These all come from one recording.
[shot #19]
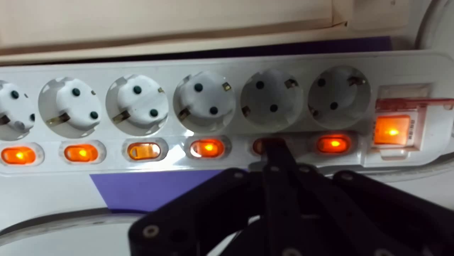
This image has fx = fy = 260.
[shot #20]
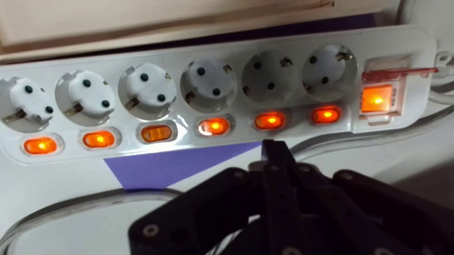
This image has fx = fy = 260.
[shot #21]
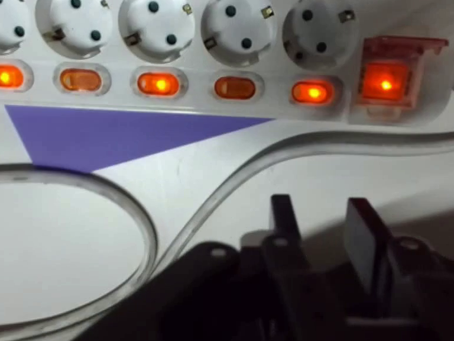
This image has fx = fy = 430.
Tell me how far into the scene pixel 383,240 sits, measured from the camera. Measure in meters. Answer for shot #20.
0.074 m
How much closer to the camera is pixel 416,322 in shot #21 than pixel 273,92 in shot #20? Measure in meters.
0.102 m
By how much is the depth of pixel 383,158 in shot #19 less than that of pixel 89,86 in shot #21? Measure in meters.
0.066 m
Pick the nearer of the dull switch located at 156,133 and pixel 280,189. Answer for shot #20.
Pixel 280,189
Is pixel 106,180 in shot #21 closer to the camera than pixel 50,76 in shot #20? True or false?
False
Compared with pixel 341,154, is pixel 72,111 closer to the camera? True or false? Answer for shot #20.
True
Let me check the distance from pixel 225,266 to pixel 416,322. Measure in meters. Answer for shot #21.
0.047 m
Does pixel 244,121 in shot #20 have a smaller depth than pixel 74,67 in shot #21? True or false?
True
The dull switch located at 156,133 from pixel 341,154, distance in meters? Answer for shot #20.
0.171 m
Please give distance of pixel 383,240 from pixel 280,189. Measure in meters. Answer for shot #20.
0.038 m
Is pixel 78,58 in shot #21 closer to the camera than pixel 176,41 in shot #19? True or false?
False
